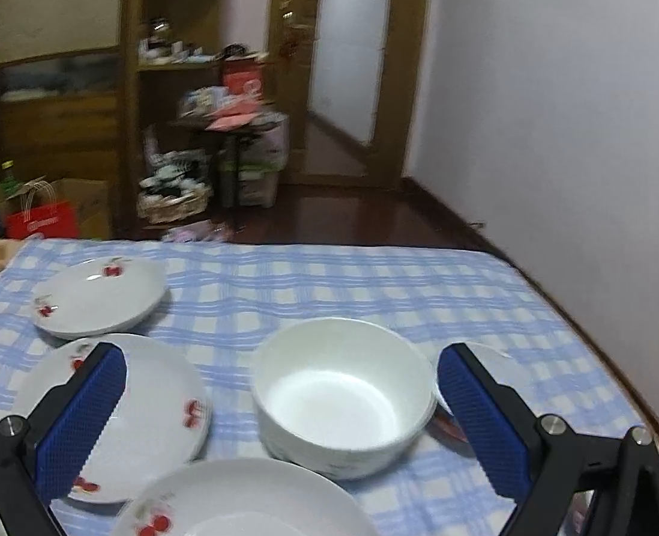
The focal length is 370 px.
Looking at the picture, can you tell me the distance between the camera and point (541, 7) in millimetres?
1049

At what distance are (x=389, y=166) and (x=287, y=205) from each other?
2.501 ft

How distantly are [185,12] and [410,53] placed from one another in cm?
130.1

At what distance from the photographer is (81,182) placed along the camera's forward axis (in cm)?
113.8

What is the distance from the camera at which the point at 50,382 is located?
0.273 m

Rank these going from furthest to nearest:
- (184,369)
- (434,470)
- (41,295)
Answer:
(41,295) > (184,369) > (434,470)

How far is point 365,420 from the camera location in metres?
0.324

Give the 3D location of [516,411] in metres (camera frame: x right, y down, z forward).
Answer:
(0.045, 0.034, 0.076)

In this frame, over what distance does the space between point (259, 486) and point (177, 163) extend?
1393 millimetres

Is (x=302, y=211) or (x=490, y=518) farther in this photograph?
(x=302, y=211)

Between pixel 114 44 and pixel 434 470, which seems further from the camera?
pixel 114 44

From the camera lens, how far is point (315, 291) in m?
0.493

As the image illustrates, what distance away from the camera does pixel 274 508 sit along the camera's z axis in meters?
0.242

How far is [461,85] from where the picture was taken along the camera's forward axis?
1685mm

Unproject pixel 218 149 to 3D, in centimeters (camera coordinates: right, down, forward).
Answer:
(-51.8, -55.4, 162.5)

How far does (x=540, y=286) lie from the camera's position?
51.83 inches

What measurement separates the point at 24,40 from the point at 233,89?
103.2cm
